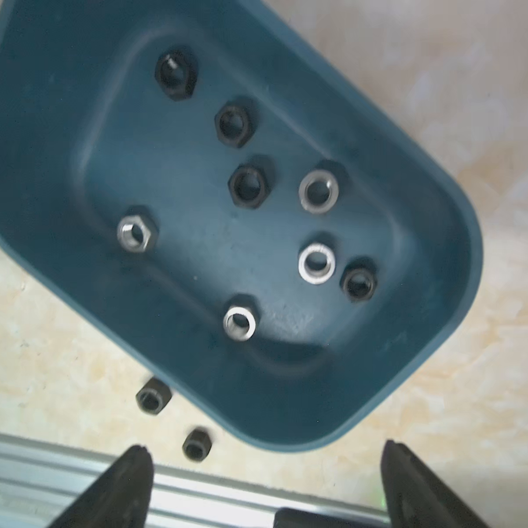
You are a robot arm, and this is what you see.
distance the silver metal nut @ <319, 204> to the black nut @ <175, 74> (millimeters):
116
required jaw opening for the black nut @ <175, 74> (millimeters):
25
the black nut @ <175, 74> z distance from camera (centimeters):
18
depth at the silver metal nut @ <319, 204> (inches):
7
